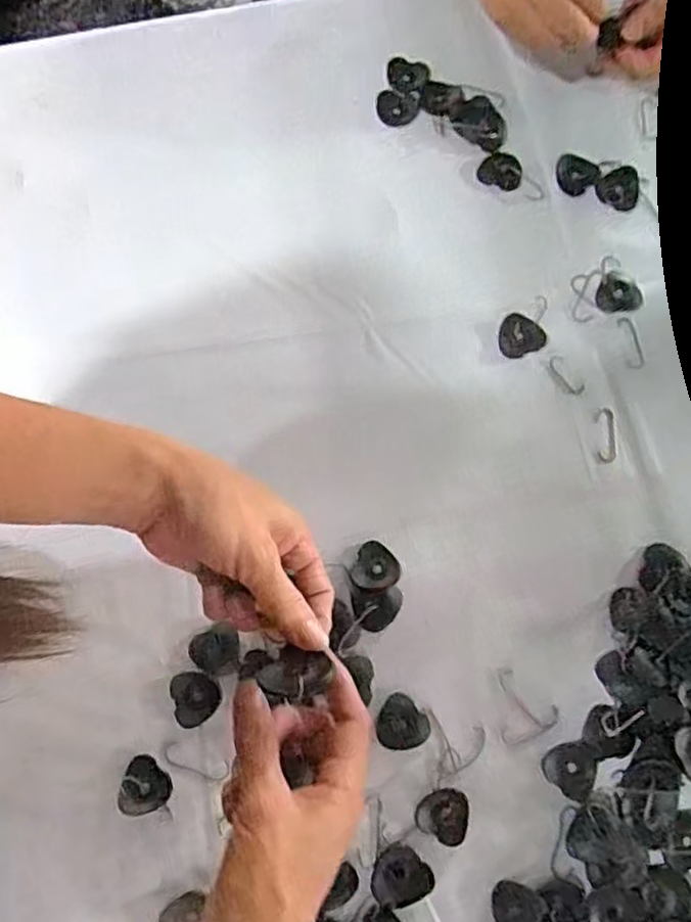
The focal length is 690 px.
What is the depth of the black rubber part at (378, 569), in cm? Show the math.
Opposite edges: (348, 569), (401, 569)
Actual size ≈ 3.8 cm
Apparent size = 401 − 348 = 53 px
Distance = focal length × actual size ÷ apparent size = 690 × 3.8 ÷ 53 = 49.5 cm
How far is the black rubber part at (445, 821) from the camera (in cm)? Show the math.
Opposite edges: (446, 787), (446, 847)
Actual size ≈ 3.9 cm
Apparent size = 847 − 787 = 60 px
Distance = focal length × actual size ÷ apparent size = 690 × 3.9 ÷ 60 = 44.9 cm
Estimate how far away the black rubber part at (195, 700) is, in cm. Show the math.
Opposite edges: (193, 671), (193, 729)
Actual size ≈ 4.0 cm
Apparent size = 729 − 671 = 58 px
Distance = focal length × actual size ÷ apparent size = 690 × 4.0 ÷ 58 = 47.6 cm
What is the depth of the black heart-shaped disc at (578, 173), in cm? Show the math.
Opposite edges: (555, 174), (600, 174)
Actual size ≈ 3.8 cm
Apparent size = 600 − 555 = 45 px
Distance = focal length × actual size ÷ apparent size = 690 × 3.8 ÷ 45 = 58.3 cm
